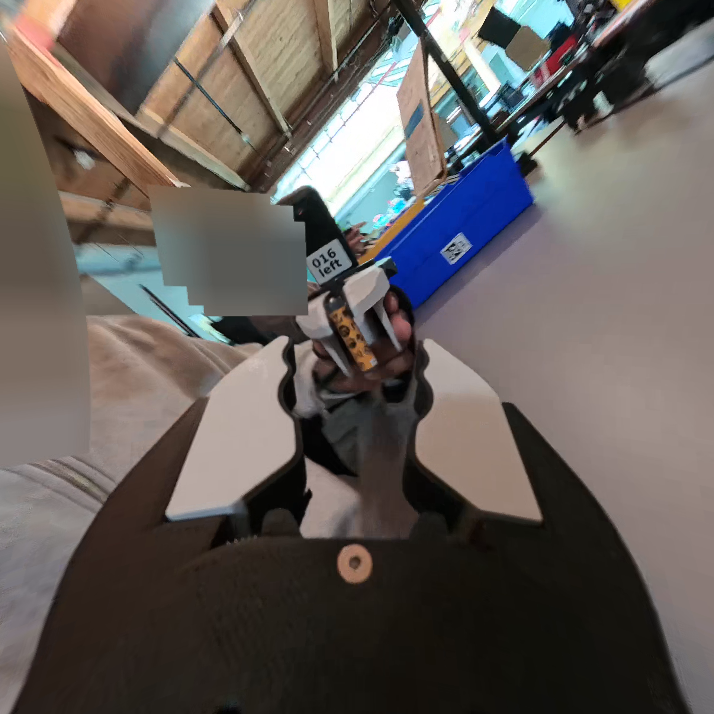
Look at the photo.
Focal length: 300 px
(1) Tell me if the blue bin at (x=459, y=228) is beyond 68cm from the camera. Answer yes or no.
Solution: No.
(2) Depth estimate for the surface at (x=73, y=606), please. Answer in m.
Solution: 0.048
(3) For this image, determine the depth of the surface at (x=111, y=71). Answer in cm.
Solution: 176.4
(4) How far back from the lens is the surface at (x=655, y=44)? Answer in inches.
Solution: 56.2
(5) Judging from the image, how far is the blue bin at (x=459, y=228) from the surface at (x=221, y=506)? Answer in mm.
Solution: 509
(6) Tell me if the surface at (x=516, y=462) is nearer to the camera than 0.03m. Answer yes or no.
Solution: No.
